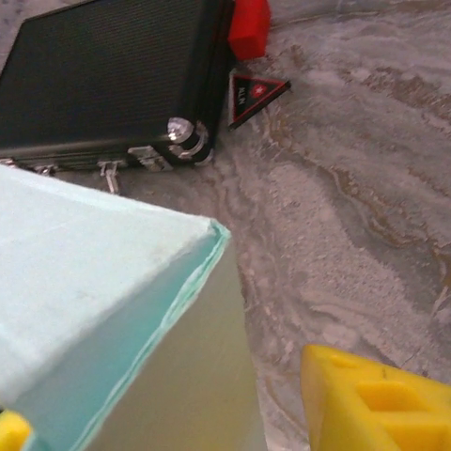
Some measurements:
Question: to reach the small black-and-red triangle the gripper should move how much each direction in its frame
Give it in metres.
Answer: Right: 0.027 m, up: 0.037 m, forward: 0.306 m.

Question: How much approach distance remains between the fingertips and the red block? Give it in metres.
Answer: 0.339 m.

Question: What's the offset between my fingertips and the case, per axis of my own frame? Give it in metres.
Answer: Left: 0.112 m, up: 0.045 m, forward: 0.312 m.

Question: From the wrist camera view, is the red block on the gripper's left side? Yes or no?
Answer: No.

